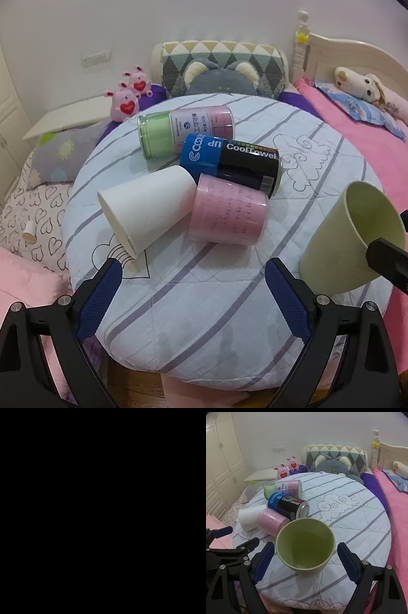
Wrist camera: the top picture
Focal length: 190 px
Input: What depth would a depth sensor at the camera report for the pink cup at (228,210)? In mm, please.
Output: The depth of the pink cup at (228,210) is 162 mm.
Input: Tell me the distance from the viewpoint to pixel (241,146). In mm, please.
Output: In this image, the depth of pixel (241,146) is roughly 201 mm.
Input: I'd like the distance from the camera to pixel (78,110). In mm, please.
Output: From where the picture was taken, pixel (78,110) is about 987 mm away.
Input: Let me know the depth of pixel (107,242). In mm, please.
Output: The depth of pixel (107,242) is 194 mm.
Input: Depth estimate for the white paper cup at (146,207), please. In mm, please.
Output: The camera sees the white paper cup at (146,207) at a depth of 156 mm.
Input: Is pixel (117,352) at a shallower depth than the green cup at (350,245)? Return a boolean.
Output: False
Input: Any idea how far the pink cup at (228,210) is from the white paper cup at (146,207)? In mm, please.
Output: The estimated distance from the white paper cup at (146,207) to the pink cup at (228,210) is 68 mm.
